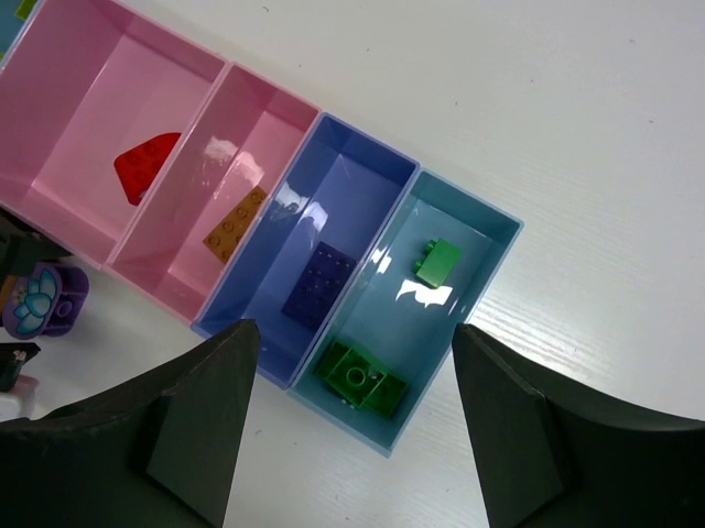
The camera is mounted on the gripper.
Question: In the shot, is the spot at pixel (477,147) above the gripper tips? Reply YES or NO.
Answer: YES.

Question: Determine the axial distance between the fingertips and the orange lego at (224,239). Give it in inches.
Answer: The fingertips would draw even with the orange lego at (224,239) after a forward move of 6 in.

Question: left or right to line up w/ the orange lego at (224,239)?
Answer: Aligning the TCP with the orange lego at (224,239) requires a shift to the left.

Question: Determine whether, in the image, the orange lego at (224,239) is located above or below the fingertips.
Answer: The orange lego at (224,239) appears above the fingertips in the image.

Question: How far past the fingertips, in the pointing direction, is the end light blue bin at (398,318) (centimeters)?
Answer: The end light blue bin at (398,318) lies ahead of the gripper tips, along the gripper axis, by 11 cm.

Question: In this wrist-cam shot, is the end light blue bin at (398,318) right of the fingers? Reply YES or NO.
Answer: YES

